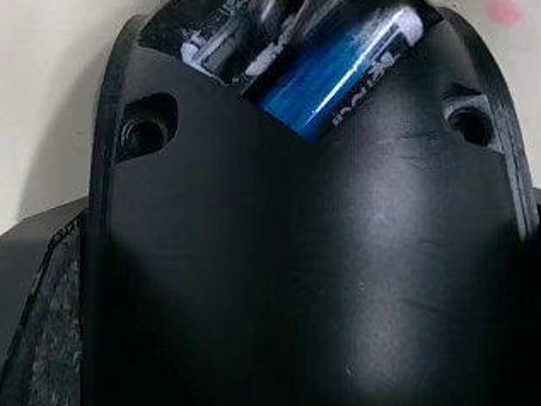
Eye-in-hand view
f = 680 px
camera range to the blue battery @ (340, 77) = 3.4 inches
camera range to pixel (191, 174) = 3.3 inches
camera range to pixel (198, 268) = 3.2 inches
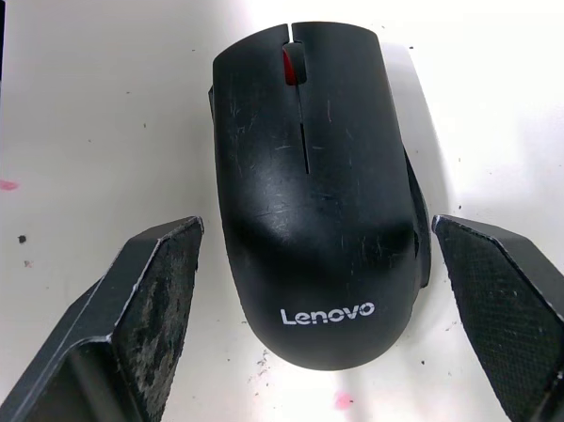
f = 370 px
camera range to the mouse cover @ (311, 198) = 4.0 inches
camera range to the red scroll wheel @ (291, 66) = 4.4 inches
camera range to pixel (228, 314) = 5.1 inches
